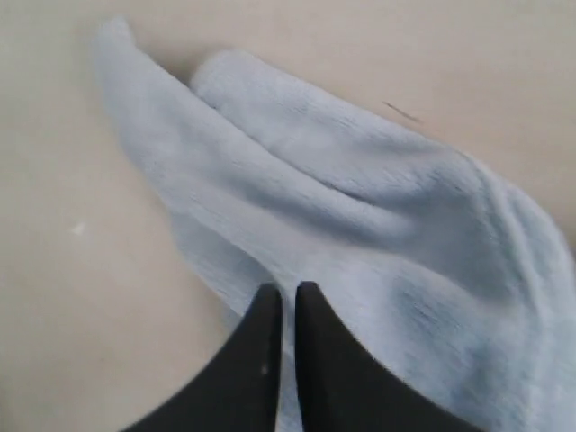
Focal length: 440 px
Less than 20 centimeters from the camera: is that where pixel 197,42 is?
No.
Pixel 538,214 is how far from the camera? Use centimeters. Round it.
Around 19 centimeters.
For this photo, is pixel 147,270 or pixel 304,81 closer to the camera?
Pixel 304,81 is closer.
